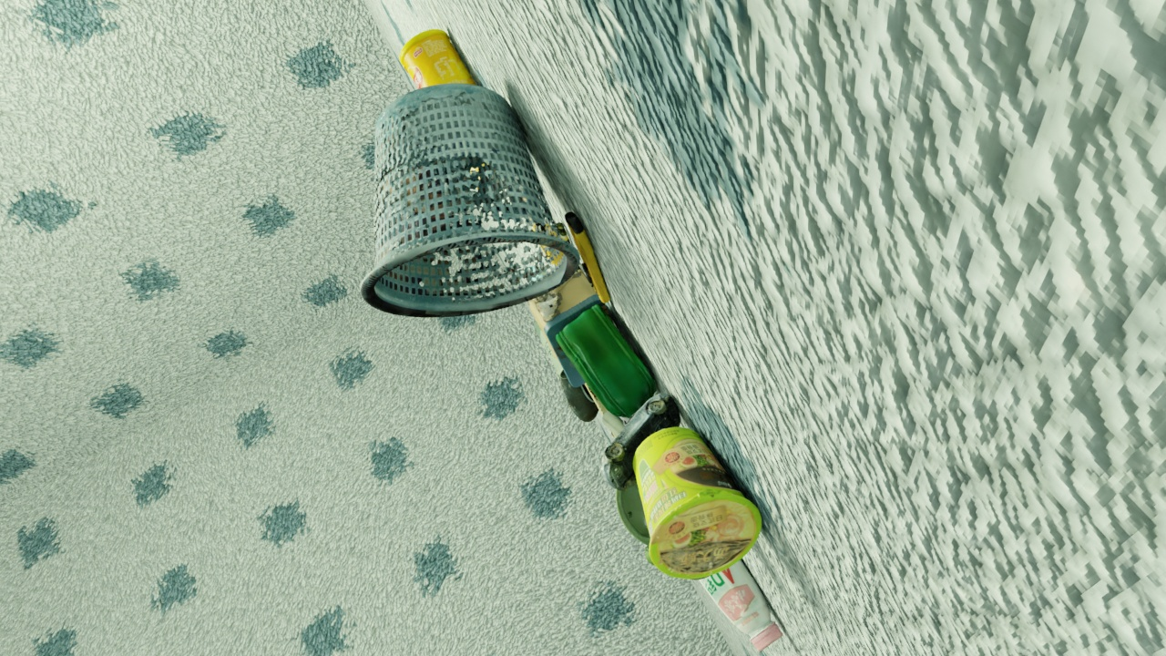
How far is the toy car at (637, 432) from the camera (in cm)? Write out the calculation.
Opposite edges: (674, 398), (605, 477)
Physical span: about 11.4 cm
Span in the image = sqrt((674 - 605)^2 + (477 - 398)^2) = 105 px
Focal length: about 840 px
Distance = focal length * physical span / span in the image = 840 * 11.4 / 105 = 91.2 cm
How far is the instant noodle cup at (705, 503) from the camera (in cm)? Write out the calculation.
Opposite edges: (687, 428), (687, 579)
Physical span: about 15.1 cm
Span in the image = 579 - 428 = 151 px
Distance = focal length * physical span / span in the image = 840 * 15.1 / 151 = 84.0 cm
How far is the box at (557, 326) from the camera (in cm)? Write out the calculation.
Opposite edges: (582, 271), (557, 373)
Physical span: about 13.8 cm
Span in the image = sqrt((582 - 557)^2 + (373 - 271)^2) = 105 px
Distance = focal length * physical span / span in the image = 840 * 13.8 / 105 = 110.4 cm
